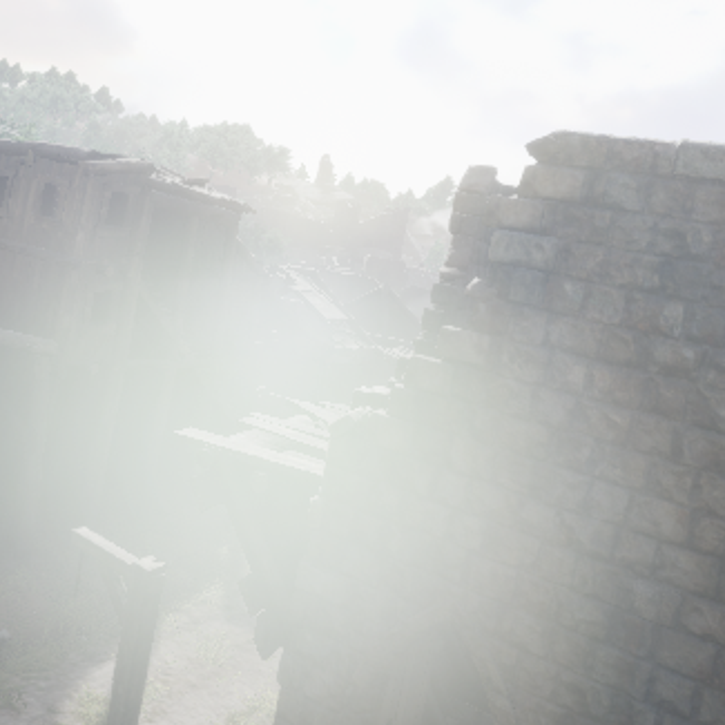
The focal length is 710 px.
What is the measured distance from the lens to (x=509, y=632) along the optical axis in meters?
8.76

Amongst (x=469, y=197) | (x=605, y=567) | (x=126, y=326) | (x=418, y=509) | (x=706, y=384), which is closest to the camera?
(x=706, y=384)

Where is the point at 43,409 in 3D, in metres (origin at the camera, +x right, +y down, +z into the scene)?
(-8.21, 1.14, 18.06)

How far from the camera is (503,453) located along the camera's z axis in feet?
28.3

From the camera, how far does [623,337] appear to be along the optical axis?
805 centimetres

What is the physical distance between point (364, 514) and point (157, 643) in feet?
31.3

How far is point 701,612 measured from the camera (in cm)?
804

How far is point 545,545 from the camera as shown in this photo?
8539 mm

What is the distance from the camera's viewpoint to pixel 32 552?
1928 centimetres

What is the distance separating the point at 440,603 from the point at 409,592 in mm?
390

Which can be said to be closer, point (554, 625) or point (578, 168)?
point (578, 168)

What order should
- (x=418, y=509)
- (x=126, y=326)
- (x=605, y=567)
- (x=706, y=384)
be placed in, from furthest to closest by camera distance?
(x=126, y=326)
(x=418, y=509)
(x=605, y=567)
(x=706, y=384)

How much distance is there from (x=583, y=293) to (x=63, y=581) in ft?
50.5

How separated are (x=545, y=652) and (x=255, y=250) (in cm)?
4558

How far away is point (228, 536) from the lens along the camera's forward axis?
23.9 m

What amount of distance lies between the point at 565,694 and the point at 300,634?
3195mm

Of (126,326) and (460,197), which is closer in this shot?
(460,197)

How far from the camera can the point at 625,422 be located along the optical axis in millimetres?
8123

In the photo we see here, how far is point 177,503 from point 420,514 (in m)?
18.0

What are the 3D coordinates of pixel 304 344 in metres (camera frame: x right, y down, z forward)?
(-2.75, -0.97, 32.80)

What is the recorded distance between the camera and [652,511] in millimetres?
8116

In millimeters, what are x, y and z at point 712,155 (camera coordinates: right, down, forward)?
(3637, -2207, 7543)

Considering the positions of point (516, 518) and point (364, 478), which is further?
point (364, 478)
